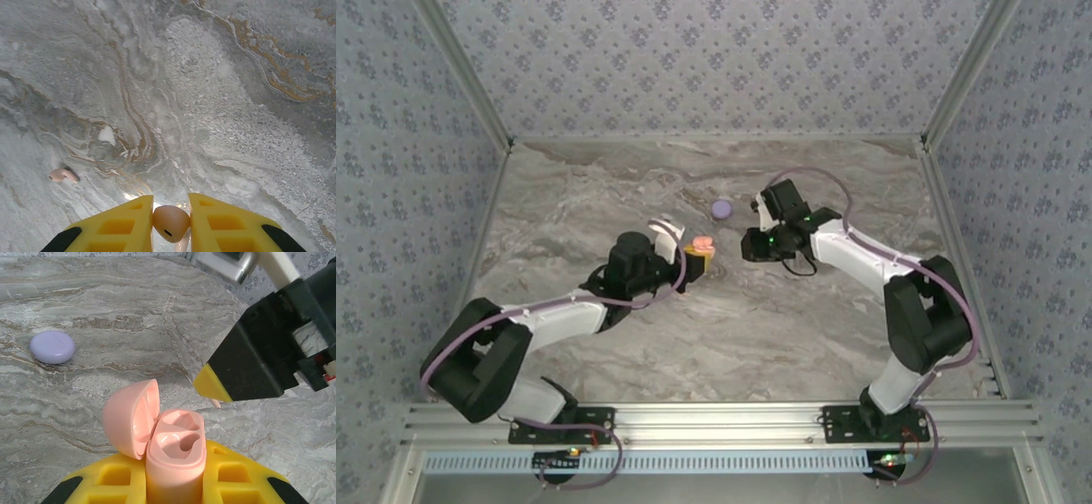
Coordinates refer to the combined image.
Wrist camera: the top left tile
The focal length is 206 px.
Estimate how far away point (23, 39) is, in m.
0.25
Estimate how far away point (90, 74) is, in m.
0.21
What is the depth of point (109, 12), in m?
0.20
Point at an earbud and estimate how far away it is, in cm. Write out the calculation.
Position in the image: (169, 223)
Opposite edges: (161, 235), (179, 208)
Span in the image = √((179 - 161)² + (235 - 208)²) = 32 px
True span ≈ 1.4 cm
Distance from the camera = focal length × true span / span in the image = 206 × 1.4 / 32 = 9.0 cm
